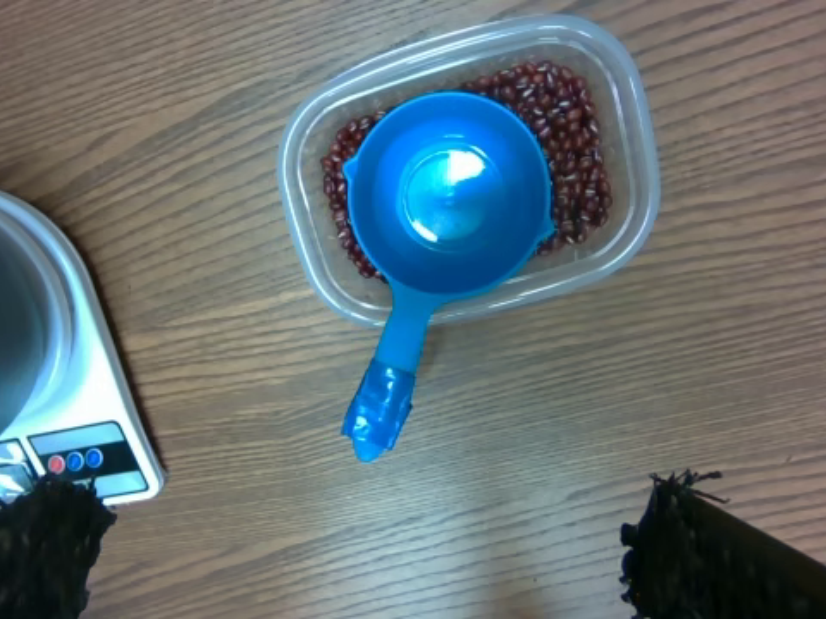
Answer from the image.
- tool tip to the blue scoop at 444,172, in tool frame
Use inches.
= right 1.3, up 0.8 and forward 7.5
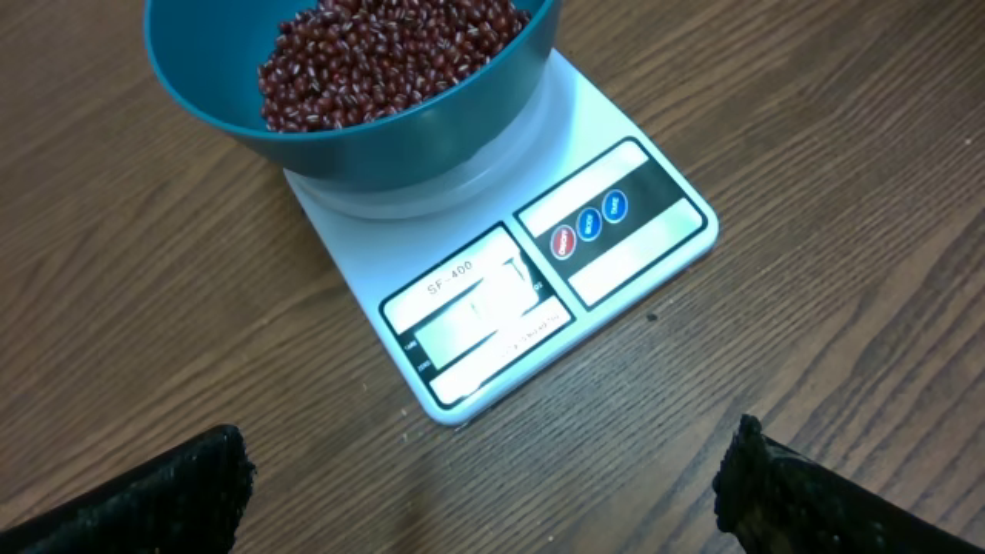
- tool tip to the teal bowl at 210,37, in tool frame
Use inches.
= left 4.9, up 2.8 and forward 6.7
